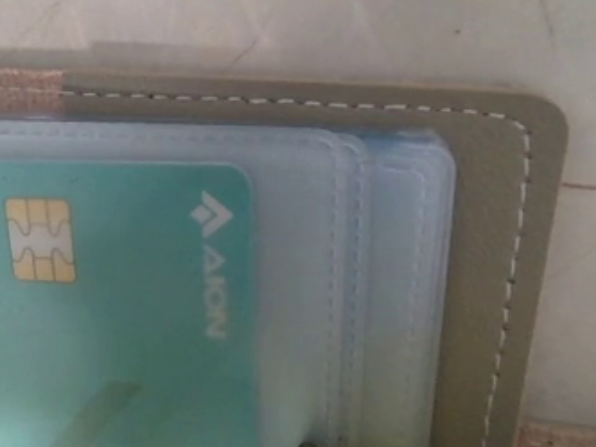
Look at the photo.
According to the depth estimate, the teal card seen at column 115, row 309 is 8.6 cm from the camera.
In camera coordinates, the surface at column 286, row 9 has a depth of 8.2 cm.
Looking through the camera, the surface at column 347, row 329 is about 8.4 cm away.
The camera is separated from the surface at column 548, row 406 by 9.2 cm.
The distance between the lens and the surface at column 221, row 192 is 7.9 cm.
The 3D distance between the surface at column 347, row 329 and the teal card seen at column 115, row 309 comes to 2.8 cm.
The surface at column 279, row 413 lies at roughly 8.8 cm from the camera.
